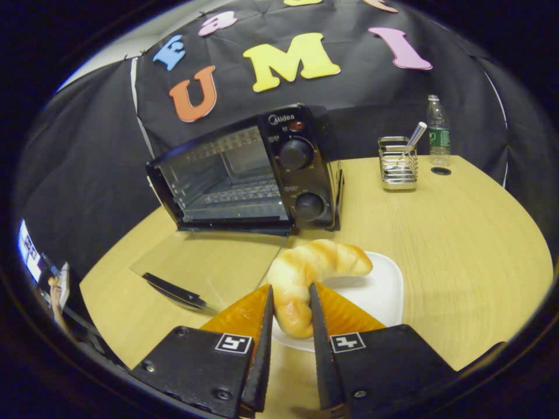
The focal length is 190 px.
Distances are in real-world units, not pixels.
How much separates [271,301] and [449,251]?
22.7 centimetres

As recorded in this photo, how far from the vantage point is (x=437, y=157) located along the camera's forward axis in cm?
33.7

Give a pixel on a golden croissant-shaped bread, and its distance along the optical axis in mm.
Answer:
(312,265), 142 mm

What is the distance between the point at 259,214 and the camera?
1.014ft

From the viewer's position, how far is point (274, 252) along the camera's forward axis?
271mm

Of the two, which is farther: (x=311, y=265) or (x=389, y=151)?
(x=389, y=151)

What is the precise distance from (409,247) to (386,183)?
0.581 feet

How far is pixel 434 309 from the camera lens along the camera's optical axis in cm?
11.0

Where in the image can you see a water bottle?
[438,131]

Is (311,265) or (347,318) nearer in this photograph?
(347,318)

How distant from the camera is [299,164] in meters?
0.20

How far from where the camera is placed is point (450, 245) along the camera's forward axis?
0.17 m

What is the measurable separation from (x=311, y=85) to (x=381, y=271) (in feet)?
2.32

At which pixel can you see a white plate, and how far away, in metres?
(382, 285), 0.159 metres

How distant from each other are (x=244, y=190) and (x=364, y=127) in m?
0.51

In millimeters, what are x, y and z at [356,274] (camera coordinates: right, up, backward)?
(73, -71, -159)

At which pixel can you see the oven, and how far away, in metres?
[248,174], 0.496 metres

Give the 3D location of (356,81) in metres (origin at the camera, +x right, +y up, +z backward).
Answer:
(0.262, 0.524, -0.476)

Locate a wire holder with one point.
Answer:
(397, 163)

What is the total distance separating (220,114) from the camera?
2.345ft

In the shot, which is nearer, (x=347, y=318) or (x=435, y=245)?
(x=347, y=318)

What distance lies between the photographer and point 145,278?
0.632 feet
